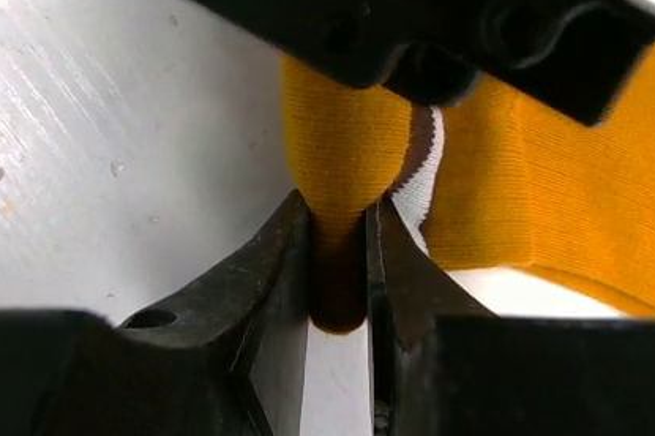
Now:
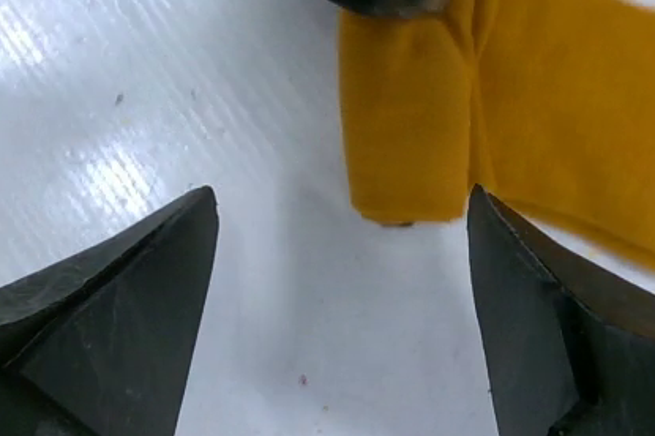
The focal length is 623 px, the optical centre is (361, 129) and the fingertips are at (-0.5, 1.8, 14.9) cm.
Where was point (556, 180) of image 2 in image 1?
[590, 246]
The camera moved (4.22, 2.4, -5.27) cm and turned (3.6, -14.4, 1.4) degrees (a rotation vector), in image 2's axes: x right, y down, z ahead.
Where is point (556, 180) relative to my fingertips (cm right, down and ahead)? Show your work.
In image 1: (590, 246)
Lens distortion: small
With the camera's turn undone = (590, 246) rotated by (-3.6, 14.4, -1.4) degrees = (800, 298)
Disparity in x = 800 - 556 = 244 px
Pixels from centre = 800 - 361 = 439 px
Depth = (focal length * move right - pixels from centre * move ahead) / disparity = (623 * 4.22 - 439 * (-5.27)) / 244 = (2629.06 - (-2313.53)) / 244 = 4942.59 / 244 = 20.3 cm
Right of the camera = (x - centre x) * depth / focal length = (556 - 361) * 20.3 / 623 = 6.4 cm
Down from the camera = (y - centre y) * depth / focal length = (180 - 129) * 20.3 / 623 = 1.7 cm
Offset = (right, down, depth) - fingertips = (6.4, 1.7, 20.3) - (-0.5, 1.8, 14.9) = (6.9, -0.1, 5.4) cm
Between the fingers? no
